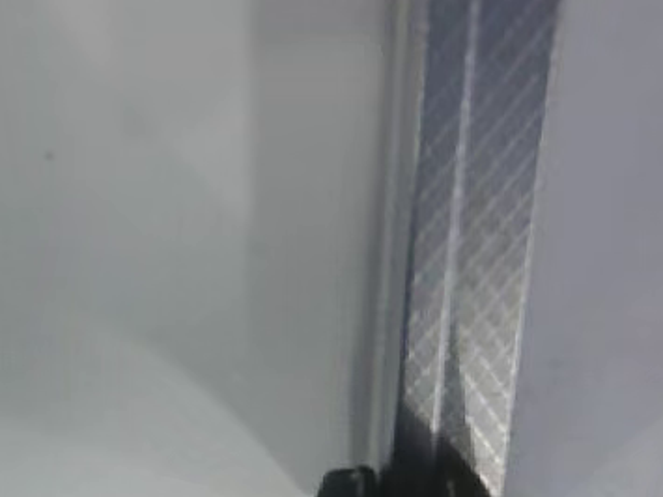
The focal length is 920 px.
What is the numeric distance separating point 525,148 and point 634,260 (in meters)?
0.028

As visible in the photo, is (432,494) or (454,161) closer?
(432,494)

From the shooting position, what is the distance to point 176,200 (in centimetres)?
13.2

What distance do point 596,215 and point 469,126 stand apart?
0.086 feet

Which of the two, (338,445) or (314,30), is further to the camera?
(338,445)

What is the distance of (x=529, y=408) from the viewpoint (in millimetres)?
150

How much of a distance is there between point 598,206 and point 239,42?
6.0cm

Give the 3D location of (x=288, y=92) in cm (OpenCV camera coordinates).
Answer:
(-0.6, -2.2, 13.0)

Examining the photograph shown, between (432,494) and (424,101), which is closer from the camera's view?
(432,494)

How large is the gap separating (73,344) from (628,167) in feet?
0.288

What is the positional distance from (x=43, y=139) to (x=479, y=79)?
0.199ft

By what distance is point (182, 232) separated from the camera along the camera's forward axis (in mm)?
133

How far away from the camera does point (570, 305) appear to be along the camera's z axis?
0.146 metres

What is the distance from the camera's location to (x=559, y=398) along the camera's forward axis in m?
0.151

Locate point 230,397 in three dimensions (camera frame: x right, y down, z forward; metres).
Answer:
(-0.016, 0.023, 0.143)

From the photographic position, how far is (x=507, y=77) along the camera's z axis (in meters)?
0.133

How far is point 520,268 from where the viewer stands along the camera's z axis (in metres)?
0.142

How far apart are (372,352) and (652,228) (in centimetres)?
4.9

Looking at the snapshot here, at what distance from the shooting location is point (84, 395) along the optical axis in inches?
5.45

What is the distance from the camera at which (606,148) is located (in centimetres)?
14.0

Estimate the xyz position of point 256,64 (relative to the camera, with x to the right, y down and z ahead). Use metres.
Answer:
(-0.010, -0.025, 0.128)
